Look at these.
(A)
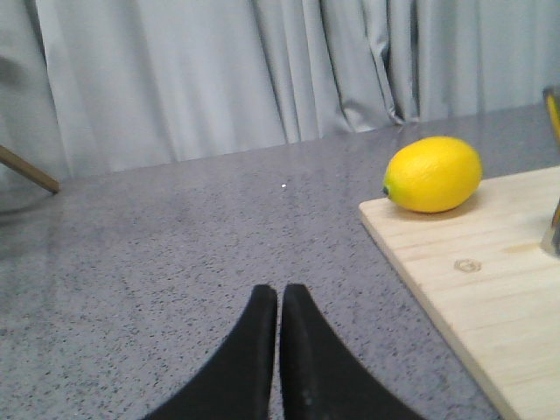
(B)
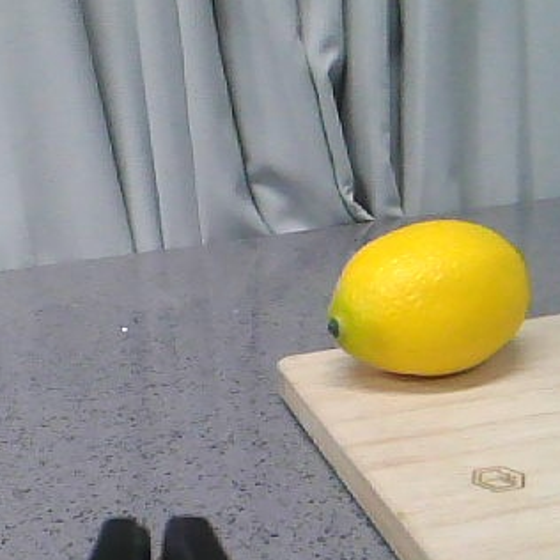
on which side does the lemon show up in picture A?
Right.
